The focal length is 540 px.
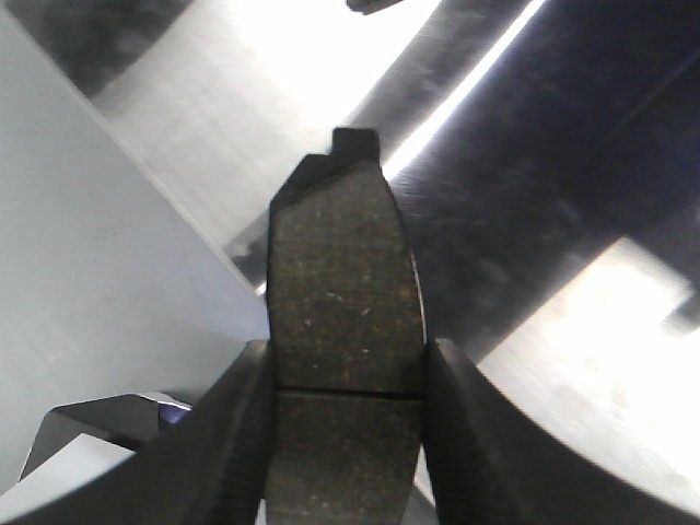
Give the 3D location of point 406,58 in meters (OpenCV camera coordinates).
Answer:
(0.028, -0.100, 0.293)

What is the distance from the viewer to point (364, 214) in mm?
117

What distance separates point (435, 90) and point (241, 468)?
0.789 feet

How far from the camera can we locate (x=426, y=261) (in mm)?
265

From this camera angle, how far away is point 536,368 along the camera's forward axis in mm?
249

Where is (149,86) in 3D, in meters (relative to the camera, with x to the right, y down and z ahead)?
(-0.112, -0.087, 0.301)

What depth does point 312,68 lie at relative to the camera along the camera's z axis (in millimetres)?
294

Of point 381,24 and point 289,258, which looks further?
point 381,24

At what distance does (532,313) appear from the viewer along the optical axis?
25.5 centimetres

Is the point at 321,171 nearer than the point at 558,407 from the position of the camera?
Yes

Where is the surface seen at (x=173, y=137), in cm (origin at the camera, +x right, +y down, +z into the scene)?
(-9.6, -5.7, 29.1)

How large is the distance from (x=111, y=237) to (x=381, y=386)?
1000 mm

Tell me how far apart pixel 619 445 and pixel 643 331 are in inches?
2.03

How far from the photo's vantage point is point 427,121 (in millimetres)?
284

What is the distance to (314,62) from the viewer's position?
0.295 meters

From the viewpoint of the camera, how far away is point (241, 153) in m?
0.284

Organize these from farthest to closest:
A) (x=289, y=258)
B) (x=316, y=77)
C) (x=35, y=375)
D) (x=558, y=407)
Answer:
(x=35, y=375), (x=316, y=77), (x=558, y=407), (x=289, y=258)

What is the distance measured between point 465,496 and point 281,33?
27.2 cm

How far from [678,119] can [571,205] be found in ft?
0.246

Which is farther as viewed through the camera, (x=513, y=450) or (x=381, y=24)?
(x=381, y=24)

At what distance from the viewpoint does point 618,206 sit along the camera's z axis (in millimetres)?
266

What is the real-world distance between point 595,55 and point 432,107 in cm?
9.1

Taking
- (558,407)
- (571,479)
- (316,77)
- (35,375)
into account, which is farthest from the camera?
(35,375)
